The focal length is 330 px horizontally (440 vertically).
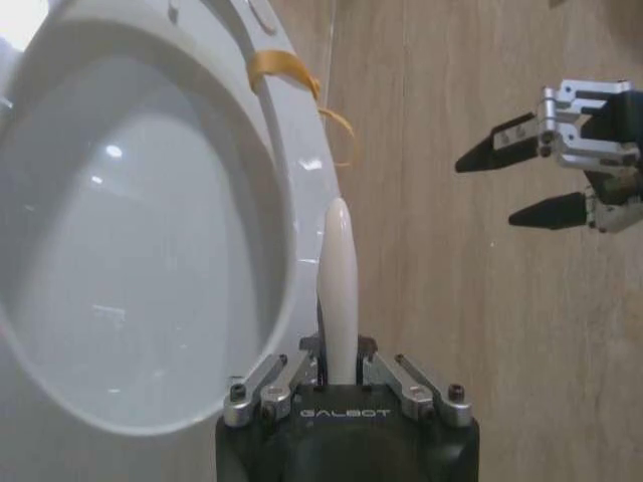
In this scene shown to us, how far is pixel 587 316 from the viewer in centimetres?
45.6

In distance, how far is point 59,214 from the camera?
0.26 m

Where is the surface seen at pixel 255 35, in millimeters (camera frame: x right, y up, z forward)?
(-73, 166, 342)

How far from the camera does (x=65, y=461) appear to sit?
0.18 m

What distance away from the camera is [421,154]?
2.285ft

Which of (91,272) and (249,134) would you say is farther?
(249,134)

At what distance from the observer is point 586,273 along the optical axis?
46.6cm

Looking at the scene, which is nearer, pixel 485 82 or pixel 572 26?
pixel 572 26

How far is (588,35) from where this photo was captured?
0.53 m

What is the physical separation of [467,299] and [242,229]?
0.40 meters

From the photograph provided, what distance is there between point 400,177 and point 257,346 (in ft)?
1.56

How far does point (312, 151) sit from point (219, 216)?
11.7 centimetres

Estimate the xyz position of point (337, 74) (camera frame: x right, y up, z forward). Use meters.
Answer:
(0.035, 0.376, 0.951)

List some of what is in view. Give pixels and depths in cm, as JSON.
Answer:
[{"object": "white handle", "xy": [337, 272], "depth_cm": 16.8}]

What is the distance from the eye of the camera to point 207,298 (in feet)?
1.10

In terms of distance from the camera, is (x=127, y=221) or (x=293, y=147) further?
(x=293, y=147)

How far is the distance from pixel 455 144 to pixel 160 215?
21.66 inches

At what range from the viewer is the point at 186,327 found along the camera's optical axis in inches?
12.45
